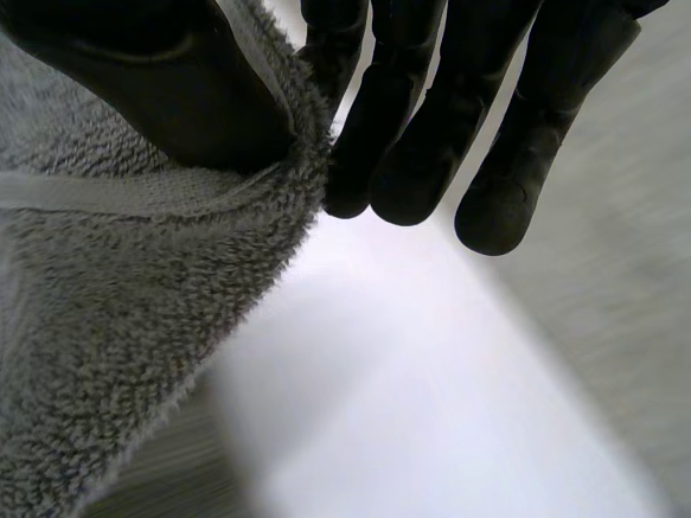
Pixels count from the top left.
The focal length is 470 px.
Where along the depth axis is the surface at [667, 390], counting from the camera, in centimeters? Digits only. 53.0
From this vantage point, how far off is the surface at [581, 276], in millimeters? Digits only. 559
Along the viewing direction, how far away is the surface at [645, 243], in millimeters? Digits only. 514
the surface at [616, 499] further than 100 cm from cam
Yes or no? No
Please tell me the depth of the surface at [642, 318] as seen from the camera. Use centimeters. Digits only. 53.0
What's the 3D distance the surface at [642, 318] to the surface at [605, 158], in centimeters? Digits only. 18.7
